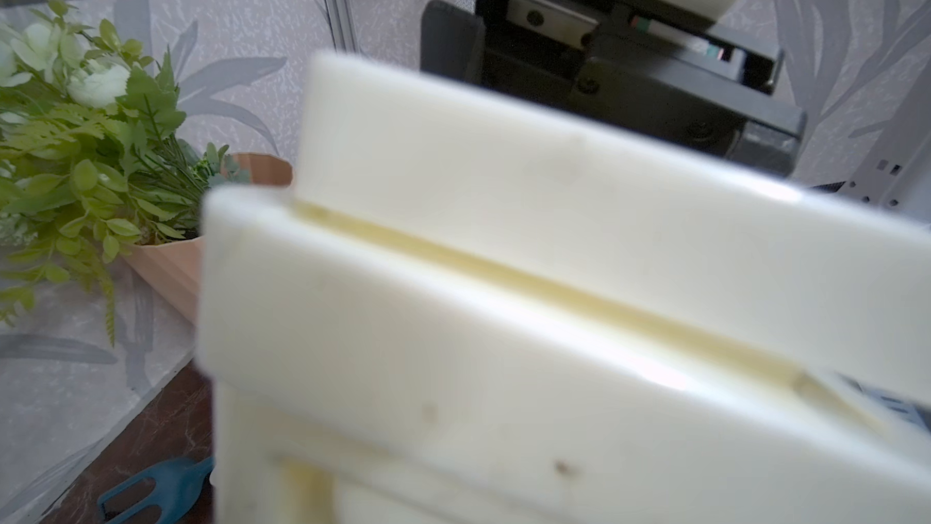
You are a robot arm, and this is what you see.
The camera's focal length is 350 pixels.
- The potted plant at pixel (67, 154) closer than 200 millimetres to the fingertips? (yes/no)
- no
